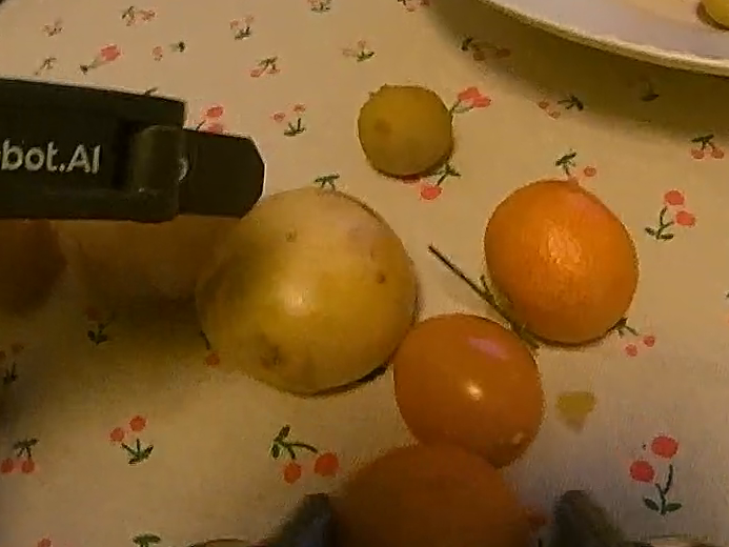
Imagine wiping the image blank with a sideways stroke beginning at the right border. Does the small orange fruit at column 560, row 258 vanish ahead of the centre point?
Yes

Which side should I shove the small orange fruit at column 560, row 258 from, right or left, so it slides out of the frame across the more distant side edge?
Right

